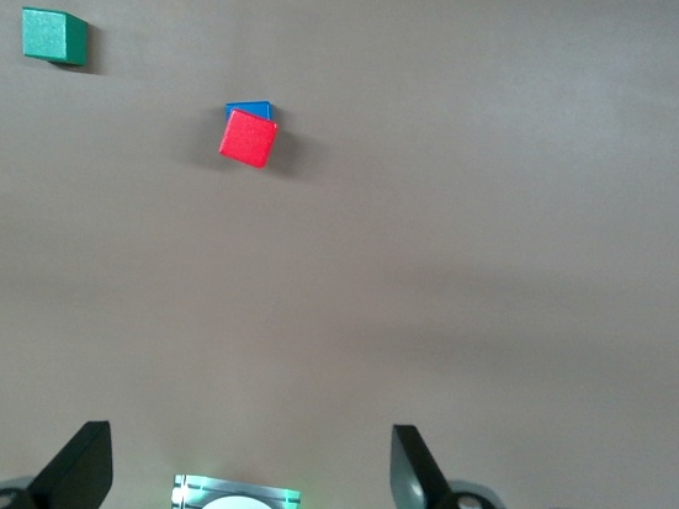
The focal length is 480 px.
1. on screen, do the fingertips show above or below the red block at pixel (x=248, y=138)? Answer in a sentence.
The fingertips appear below the red block at pixel (x=248, y=138) in the image.
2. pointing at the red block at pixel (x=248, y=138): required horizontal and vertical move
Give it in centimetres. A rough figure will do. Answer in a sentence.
I'd say 3 cm left and 15 cm up.
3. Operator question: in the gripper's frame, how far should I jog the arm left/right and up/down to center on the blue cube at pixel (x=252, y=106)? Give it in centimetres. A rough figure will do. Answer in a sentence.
Move the gripper 3 cm left and 19 cm up.
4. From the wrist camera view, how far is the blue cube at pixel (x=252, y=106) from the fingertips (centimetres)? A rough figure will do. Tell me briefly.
44 cm, roughly.
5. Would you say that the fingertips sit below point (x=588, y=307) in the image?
Yes.
